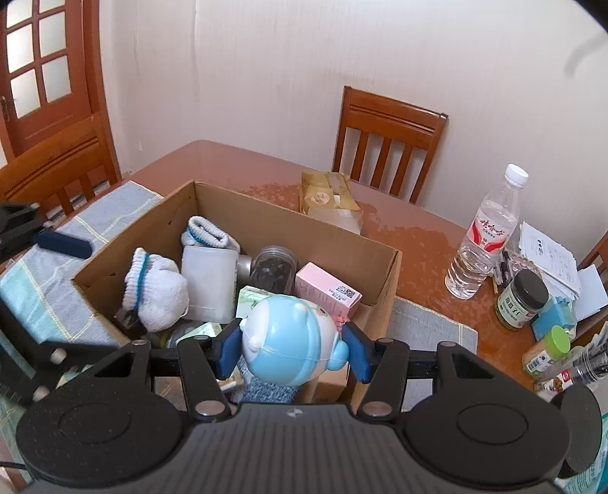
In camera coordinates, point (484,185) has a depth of 86 cm.
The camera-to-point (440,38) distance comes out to 62 cm.
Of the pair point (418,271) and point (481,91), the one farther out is point (481,91).
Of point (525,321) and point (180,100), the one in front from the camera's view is point (525,321).
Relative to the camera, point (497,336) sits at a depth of 34 cm.
